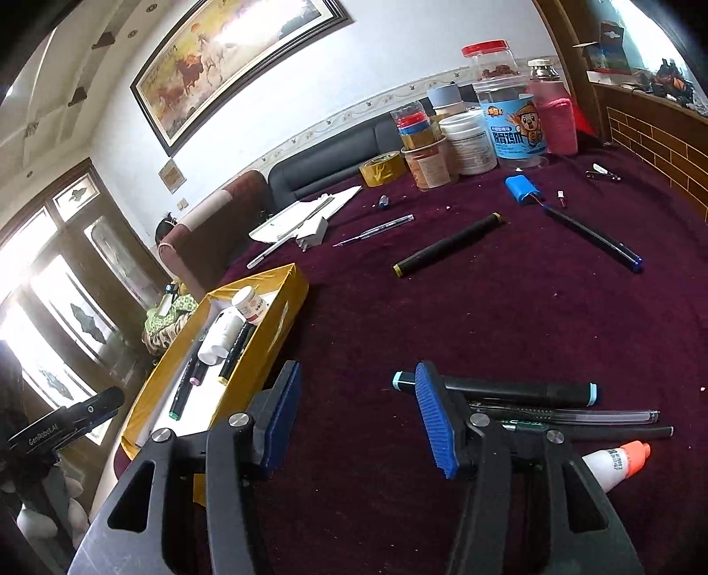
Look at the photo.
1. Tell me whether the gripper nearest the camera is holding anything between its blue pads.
No, there is nothing held between the blue pads.
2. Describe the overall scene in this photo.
A table covered with a dark maroon cloth stands in a bright room, with pens, markers, jars and small bottles spread across it. Dark gripper fingers with blue pads reach in from the bottom, and part of another robot arm shows at the left. Behind the table are a sofa, a framed painting on a white wall and doors with glass panels.
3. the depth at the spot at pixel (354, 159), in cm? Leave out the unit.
141.1
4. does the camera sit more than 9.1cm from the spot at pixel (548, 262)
Yes.
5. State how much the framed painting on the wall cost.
I can't tell what the painting cost from a photo.
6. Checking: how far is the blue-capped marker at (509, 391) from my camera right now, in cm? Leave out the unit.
14.2
